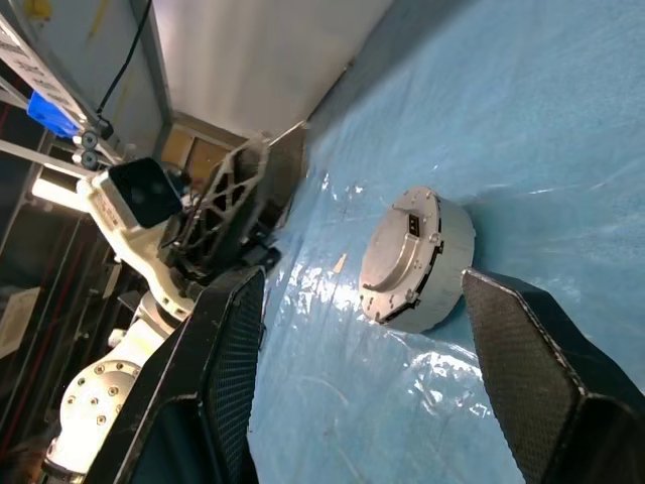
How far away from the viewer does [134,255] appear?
223 mm

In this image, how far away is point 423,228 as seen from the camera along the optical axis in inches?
9.18

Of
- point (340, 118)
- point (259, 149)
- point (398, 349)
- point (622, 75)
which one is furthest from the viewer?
point (340, 118)

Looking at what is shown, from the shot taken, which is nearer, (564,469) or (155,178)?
(564,469)

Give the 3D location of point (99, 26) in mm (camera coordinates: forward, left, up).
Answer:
(558, 315, 308)

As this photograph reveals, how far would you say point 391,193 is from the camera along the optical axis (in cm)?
40.2

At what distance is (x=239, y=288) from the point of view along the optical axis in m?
0.083

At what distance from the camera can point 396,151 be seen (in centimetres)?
42.4

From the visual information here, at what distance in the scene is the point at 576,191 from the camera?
19.0cm

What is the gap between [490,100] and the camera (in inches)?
11.29

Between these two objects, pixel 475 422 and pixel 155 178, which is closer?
pixel 475 422

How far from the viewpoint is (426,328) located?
0.809ft

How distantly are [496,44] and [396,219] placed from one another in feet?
0.556

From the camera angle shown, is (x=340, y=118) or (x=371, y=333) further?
(x=340, y=118)

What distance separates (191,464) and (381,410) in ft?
0.787

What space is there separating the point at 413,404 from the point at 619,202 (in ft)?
0.521

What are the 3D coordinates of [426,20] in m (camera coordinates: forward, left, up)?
(0.473, -0.129, 0.267)

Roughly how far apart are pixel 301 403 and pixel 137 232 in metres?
0.279

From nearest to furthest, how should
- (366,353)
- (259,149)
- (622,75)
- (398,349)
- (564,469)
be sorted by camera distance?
(564,469)
(259,149)
(622,75)
(398,349)
(366,353)

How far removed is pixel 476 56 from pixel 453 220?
0.591 feet

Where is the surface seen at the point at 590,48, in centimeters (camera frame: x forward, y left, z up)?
(21.3, -14.6, 10.5)

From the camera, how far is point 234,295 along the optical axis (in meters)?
0.080

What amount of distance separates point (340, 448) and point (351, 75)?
26.58 inches
